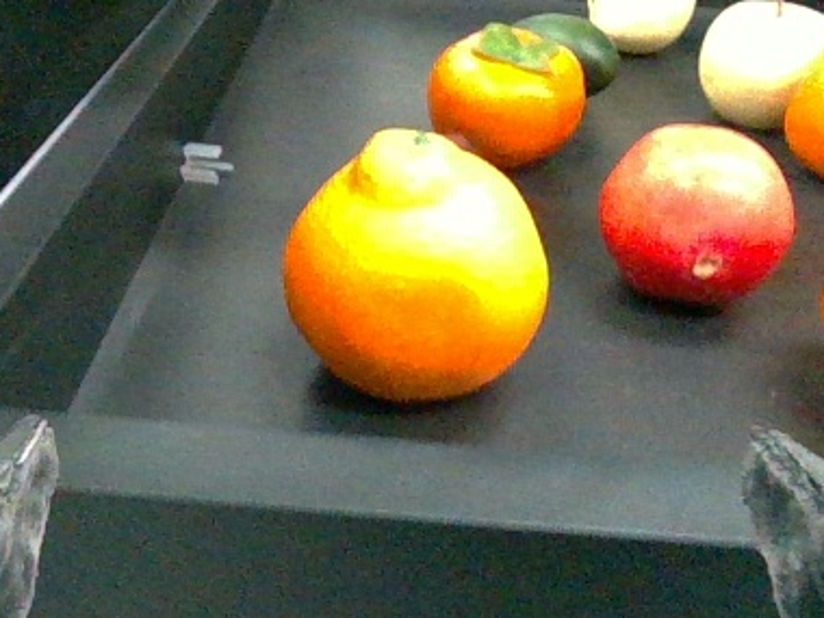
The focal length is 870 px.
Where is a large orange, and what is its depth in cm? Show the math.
Location: (417, 265)
Opposite edges: (326, 182), (510, 366)
Size in pixels = sqrt((510 - 326)**2 + (366 - 182)**2) = 260 px
Physical size ~ 8.8 cm
Distance from the camera = focal length * physical size / size in pixels = 870 * 8.8 / 260 = 29.4 cm
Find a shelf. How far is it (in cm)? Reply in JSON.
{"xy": [261, 157], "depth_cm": 51.5}
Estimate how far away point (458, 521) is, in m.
0.187
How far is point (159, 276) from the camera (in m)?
0.392
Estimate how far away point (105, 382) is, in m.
0.324
